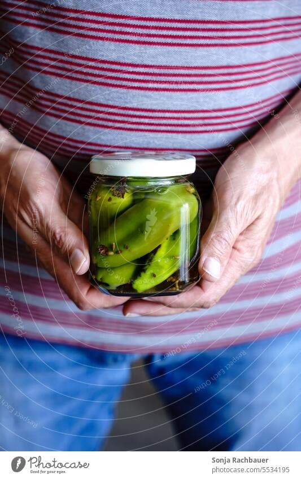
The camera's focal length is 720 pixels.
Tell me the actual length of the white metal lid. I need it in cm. 6.7 centimetres
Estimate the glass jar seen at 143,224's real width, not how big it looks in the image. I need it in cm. 7.1 centimetres
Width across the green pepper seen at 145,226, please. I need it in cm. 3.0 centimetres
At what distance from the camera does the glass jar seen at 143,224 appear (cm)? 45.2 centimetres
